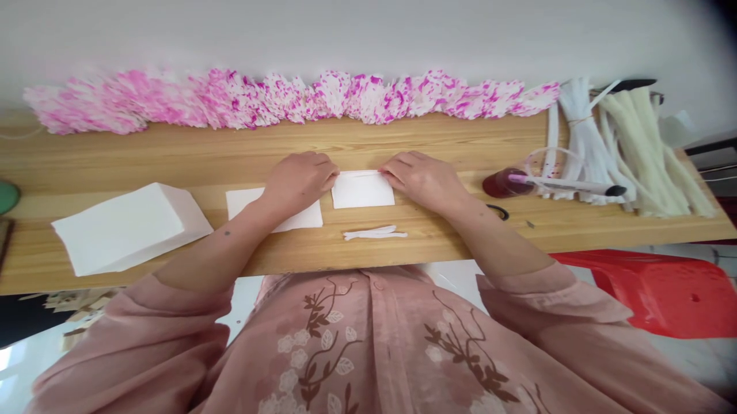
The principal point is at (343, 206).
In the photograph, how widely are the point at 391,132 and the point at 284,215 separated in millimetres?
261

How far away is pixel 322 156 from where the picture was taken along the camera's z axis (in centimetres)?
24.3

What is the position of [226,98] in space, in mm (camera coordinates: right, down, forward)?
(-167, -203, 257)

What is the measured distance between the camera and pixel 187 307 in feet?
0.65

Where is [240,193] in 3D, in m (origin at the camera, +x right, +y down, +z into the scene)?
(-0.158, -0.026, 0.276)

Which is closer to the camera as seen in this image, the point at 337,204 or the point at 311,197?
the point at 311,197

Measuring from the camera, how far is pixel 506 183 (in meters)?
0.27

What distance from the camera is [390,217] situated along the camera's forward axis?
280 mm

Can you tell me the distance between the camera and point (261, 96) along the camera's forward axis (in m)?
0.28

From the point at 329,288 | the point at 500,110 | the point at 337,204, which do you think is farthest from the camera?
the point at 500,110

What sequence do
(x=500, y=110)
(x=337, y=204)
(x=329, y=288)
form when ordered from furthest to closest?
(x=500, y=110) > (x=337, y=204) > (x=329, y=288)

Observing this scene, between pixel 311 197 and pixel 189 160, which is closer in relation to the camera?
pixel 311 197

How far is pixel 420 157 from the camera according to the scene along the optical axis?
0.802 ft

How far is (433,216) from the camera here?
28.1cm

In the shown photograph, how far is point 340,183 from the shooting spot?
284 millimetres

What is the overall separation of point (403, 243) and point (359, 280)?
95 millimetres

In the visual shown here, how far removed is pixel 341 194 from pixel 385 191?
0.07 m

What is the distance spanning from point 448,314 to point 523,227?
22.3 cm

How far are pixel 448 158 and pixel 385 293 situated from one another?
29.4cm

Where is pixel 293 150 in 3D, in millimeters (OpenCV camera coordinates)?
(-86, -124, 305)

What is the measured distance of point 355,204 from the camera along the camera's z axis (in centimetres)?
28.0

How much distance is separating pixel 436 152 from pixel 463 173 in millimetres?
65
